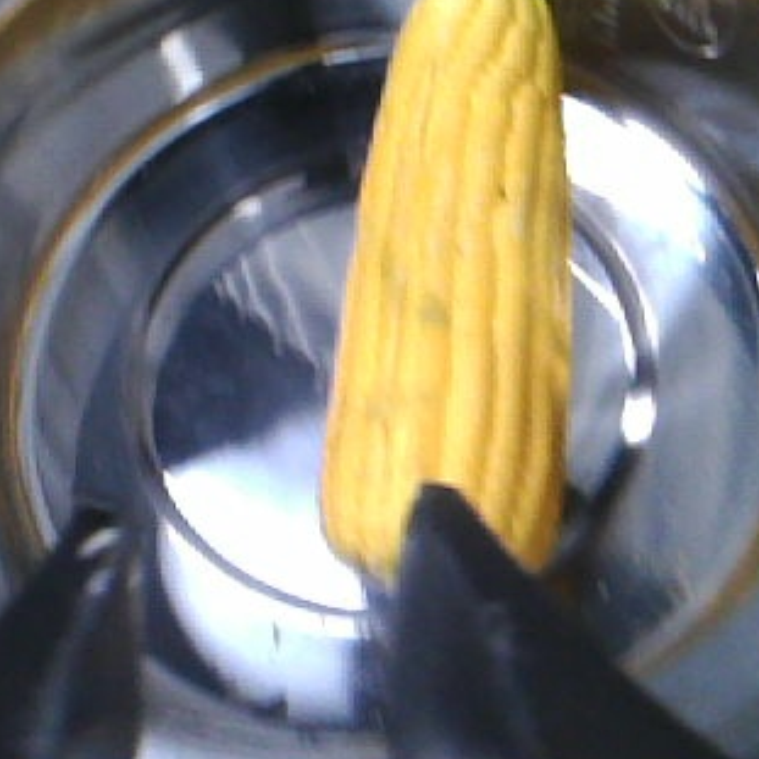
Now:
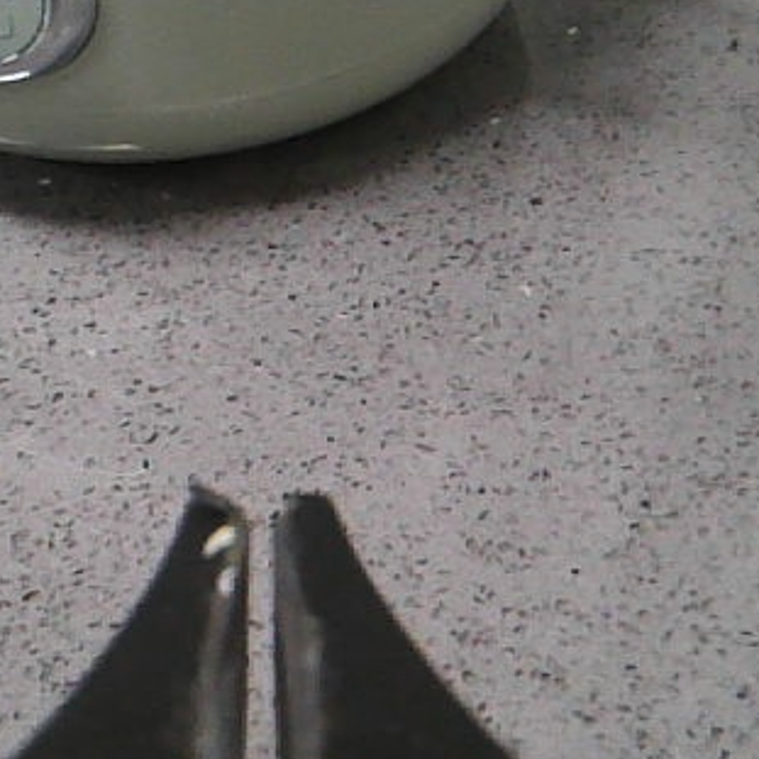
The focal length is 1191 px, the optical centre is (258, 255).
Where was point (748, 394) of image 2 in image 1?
out of view
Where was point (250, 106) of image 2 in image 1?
out of view
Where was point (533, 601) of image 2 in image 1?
out of view
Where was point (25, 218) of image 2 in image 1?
out of view
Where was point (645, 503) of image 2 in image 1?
out of view
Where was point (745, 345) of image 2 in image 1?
out of view
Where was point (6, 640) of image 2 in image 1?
out of view
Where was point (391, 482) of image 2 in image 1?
out of view
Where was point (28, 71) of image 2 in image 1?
out of view
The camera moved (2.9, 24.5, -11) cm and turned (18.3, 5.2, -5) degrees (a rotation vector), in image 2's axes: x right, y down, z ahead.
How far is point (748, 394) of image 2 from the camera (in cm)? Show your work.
In image 1: out of view, so can't triangulate
Depth by eye ≈ 26.7 cm
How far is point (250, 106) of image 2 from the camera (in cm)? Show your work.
In image 1: out of view, so can't triangulate
Depth by eye ≈ 30.4 cm
